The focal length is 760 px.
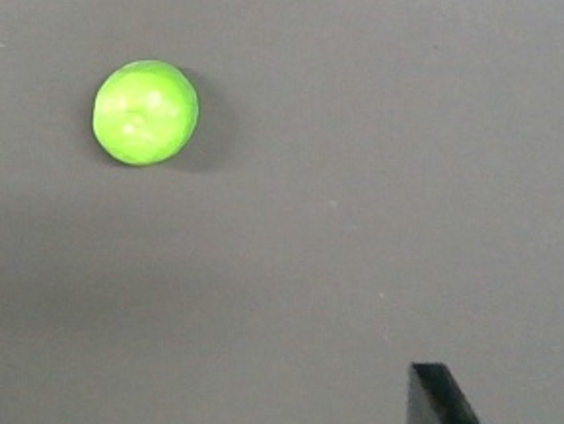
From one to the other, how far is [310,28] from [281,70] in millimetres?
40

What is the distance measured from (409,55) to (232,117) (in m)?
0.147

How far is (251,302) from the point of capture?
637 millimetres

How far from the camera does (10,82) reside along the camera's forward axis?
0.578 m

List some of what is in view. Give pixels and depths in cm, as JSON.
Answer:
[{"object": "apple", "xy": [146, 111], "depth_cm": 52.2}]

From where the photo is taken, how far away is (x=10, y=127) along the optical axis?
0.588 metres

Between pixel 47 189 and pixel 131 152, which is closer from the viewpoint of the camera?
pixel 131 152

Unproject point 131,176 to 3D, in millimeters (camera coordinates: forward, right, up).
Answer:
(603, -122, 29)

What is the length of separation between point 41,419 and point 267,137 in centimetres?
31.3

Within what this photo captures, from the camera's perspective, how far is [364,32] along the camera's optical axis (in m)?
0.581

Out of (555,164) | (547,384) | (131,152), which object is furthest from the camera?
(547,384)

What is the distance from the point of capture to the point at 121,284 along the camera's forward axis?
0.627 metres

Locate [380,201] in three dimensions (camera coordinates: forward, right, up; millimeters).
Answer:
(618, 78, 10)

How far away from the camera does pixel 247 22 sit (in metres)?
0.575

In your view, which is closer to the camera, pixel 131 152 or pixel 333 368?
pixel 131 152

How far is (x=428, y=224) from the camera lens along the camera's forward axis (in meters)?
0.625

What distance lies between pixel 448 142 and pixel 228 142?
17.5 cm

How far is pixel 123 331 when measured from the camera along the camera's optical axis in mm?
638
